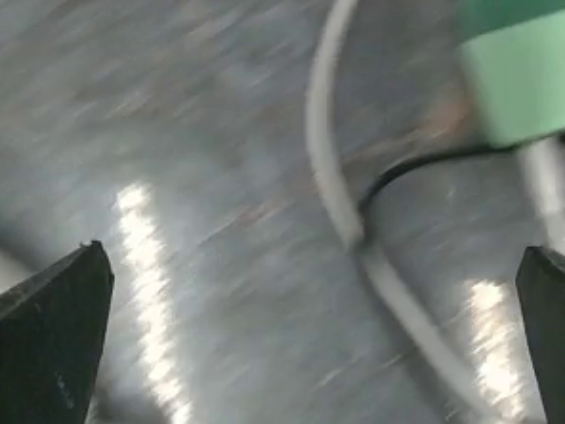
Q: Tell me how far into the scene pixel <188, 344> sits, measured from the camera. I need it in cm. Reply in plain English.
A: It's 25.8 cm away.
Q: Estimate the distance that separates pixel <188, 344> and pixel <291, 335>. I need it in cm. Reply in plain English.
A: About 3.6 cm apart.
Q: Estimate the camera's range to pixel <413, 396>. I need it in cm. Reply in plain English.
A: Somewhere near 24.8 cm.
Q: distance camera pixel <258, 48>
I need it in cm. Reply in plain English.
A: Maybe 23.9 cm.
